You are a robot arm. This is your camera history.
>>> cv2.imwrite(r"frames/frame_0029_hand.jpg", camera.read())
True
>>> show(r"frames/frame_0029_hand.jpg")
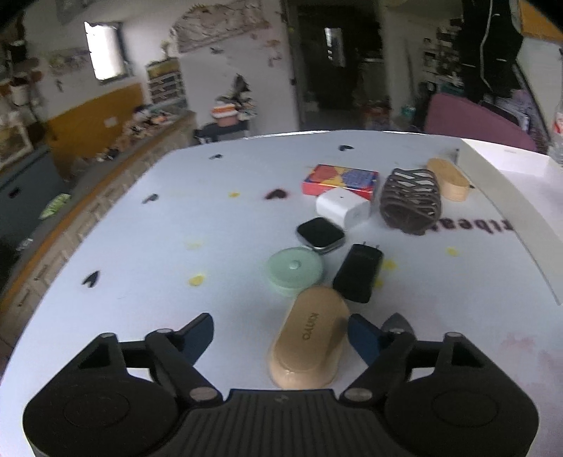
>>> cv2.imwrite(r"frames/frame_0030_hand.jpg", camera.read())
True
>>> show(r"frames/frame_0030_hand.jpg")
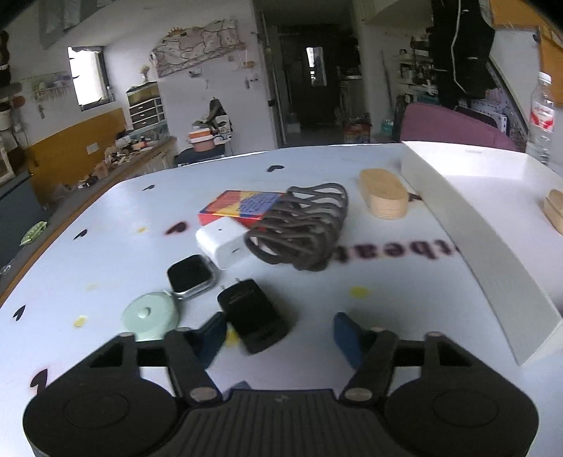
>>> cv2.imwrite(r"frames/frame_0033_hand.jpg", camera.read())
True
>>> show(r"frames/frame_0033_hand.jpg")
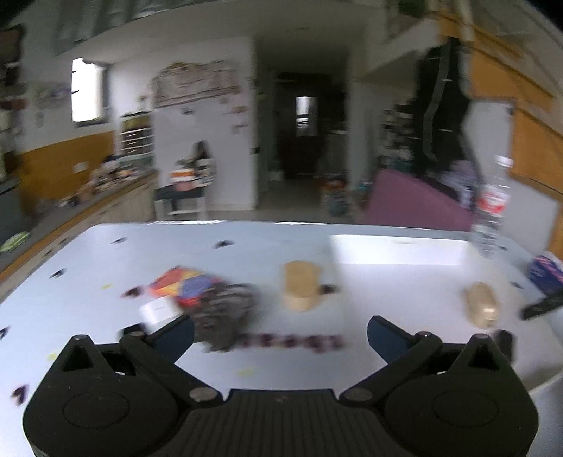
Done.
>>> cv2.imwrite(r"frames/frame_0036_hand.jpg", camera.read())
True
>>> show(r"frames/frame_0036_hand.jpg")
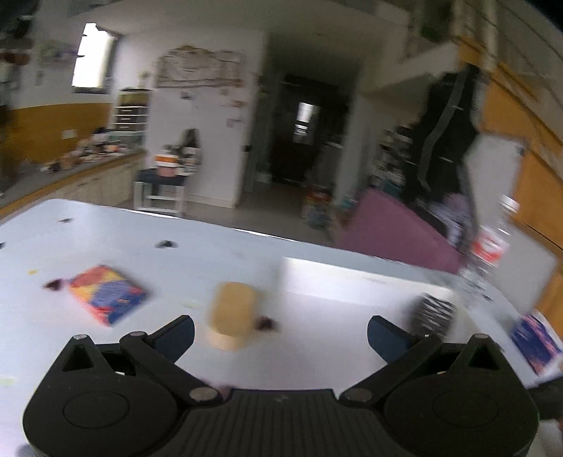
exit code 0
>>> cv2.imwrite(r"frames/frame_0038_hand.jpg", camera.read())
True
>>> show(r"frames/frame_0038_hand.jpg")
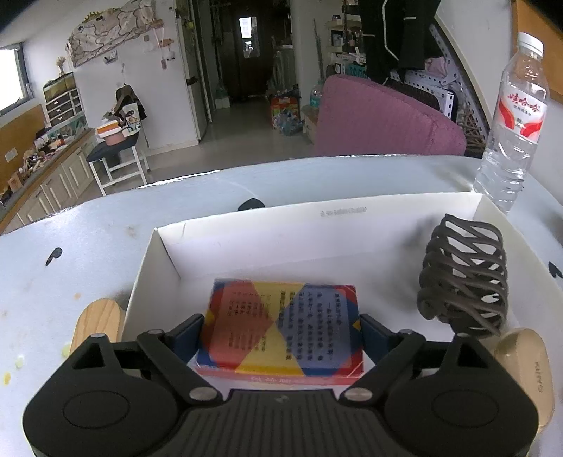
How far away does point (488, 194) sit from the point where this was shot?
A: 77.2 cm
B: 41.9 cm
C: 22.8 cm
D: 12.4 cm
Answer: C: 22.8 cm
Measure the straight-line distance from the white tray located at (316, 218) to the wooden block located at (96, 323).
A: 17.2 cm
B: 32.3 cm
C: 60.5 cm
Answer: A: 17.2 cm
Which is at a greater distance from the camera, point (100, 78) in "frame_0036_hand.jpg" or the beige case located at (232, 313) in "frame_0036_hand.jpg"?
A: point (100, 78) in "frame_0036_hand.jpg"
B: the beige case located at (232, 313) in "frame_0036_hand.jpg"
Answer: A: point (100, 78) in "frame_0036_hand.jpg"
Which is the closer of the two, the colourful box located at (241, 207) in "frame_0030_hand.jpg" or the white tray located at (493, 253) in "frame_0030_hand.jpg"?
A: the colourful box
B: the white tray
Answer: B: the white tray
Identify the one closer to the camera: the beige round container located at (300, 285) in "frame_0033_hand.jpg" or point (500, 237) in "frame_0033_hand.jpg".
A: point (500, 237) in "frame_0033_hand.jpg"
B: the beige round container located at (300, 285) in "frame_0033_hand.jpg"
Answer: B: the beige round container located at (300, 285) in "frame_0033_hand.jpg"
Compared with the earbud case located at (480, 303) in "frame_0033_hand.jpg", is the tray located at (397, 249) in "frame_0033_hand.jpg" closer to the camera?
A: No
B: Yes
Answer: A: No
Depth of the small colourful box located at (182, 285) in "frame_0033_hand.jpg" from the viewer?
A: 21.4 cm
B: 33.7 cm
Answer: B: 33.7 cm
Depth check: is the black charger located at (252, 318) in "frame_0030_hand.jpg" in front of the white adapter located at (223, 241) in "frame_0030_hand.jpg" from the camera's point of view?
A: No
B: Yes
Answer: B: Yes
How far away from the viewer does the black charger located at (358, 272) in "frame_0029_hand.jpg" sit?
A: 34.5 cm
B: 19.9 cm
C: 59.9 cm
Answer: B: 19.9 cm
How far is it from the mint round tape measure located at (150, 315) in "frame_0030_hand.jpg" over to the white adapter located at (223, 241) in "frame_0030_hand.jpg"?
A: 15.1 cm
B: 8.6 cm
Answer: B: 8.6 cm
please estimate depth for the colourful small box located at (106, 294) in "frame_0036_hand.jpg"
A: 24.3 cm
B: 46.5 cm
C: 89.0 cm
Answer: A: 24.3 cm
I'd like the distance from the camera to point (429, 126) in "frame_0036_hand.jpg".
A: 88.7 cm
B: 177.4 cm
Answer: A: 88.7 cm
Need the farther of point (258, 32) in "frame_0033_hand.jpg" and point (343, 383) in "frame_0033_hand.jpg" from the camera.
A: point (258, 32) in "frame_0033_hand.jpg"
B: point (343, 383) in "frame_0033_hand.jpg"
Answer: A: point (258, 32) in "frame_0033_hand.jpg"
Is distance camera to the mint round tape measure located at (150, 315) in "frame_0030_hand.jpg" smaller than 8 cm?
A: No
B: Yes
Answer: A: No
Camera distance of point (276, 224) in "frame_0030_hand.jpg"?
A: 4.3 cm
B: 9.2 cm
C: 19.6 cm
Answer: C: 19.6 cm
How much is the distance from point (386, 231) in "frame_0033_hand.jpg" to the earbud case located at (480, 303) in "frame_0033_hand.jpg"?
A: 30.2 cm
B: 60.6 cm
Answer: A: 30.2 cm
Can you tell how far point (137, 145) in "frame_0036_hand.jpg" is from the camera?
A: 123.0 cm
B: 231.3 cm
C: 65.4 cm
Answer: B: 231.3 cm
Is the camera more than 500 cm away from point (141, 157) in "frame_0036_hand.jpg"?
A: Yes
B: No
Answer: B: No
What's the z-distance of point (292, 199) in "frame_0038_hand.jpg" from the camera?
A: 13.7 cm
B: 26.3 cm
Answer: B: 26.3 cm
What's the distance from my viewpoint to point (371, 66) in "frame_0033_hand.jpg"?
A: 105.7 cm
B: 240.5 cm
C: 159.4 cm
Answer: C: 159.4 cm
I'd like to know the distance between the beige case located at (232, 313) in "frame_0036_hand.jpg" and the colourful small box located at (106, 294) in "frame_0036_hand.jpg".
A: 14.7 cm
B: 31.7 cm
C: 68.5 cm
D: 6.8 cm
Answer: A: 14.7 cm
